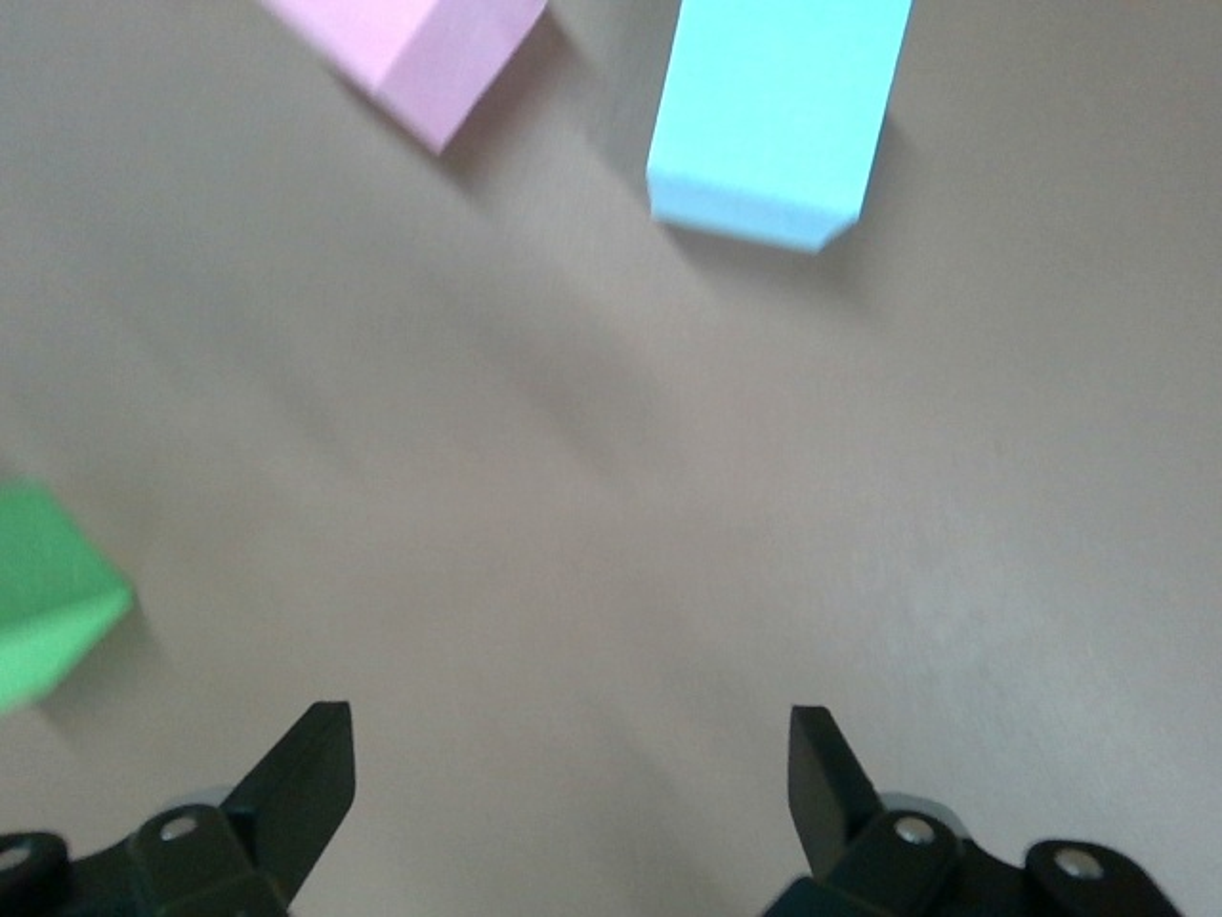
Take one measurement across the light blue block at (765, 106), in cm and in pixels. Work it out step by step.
True size ≈ 5.9 cm
Endpoints: (664, 85), (879, 131)
Size in the image = √((879 − 664)² + (131 − 85)²) = 220 px
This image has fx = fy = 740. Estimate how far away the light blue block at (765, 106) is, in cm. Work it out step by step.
Depth = focal length × true size ÷ size in the image = 740 × 5.9 ÷ 220 = 19.8 cm
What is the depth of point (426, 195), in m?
0.269
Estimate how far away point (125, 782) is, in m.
0.310
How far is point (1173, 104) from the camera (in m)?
0.244
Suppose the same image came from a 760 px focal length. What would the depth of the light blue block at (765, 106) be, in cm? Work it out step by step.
Depth = focal length × true size ÷ size in the image = 760 × 5.9 ÷ 220 = 20.4 cm
